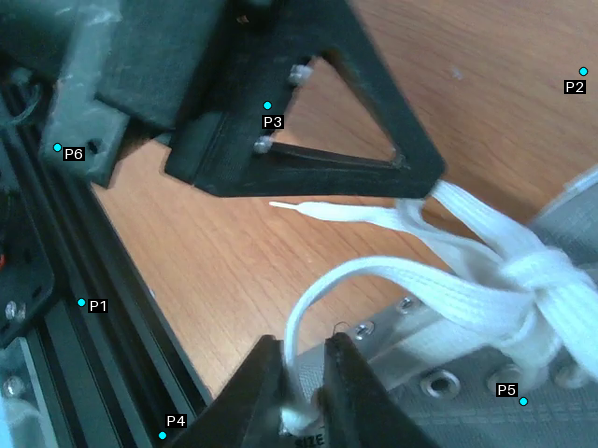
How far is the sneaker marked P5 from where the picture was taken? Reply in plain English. I'd say 9.2 centimetres.
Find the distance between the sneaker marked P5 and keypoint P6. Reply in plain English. About 12.2 centimetres.
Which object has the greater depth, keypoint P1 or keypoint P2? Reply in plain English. Keypoint P1 lies farther out.
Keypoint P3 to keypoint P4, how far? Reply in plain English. Looks like 17.9 centimetres.
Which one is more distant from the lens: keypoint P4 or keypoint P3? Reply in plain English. The farther one is keypoint P4.
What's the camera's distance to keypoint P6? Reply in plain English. It's about 7.0 centimetres away.
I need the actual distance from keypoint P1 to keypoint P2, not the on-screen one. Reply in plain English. Best guess: 30.4 centimetres.
